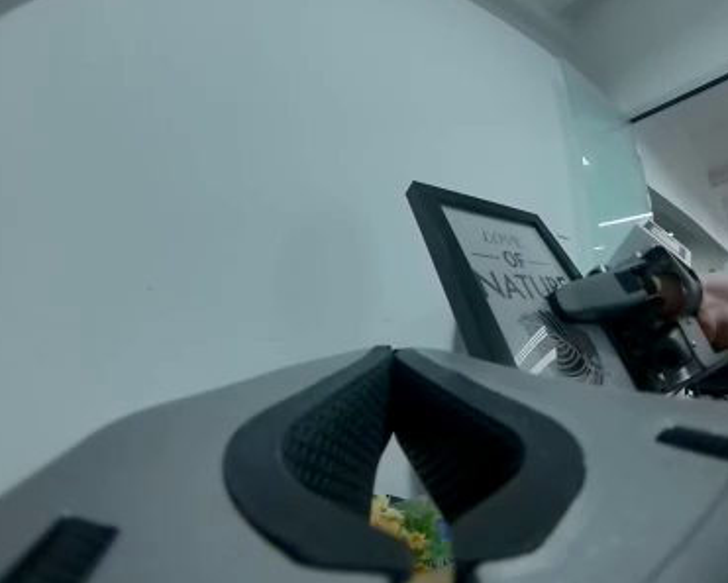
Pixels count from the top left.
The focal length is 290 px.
1. What's the camera's distance to pixel (558, 95) in cm?
About 109.1 cm.
2. Along the viewing direction, how far away is pixel (381, 260) in cm?
About 77.1 cm.
3. Camera distance of pixel (179, 81) in cm?
About 56.7 cm.
4. I'm wondering how far pixel (314, 63) is from pixel (240, 63). I need it in cm.
About 21.5 cm.
5. How far away from the viewer does pixel (513, 128) sit in cm?
About 95.3 cm.
6. What is the direct line distance between pixel (558, 95) and pixel (275, 28) in cm?
About 138.5 cm.
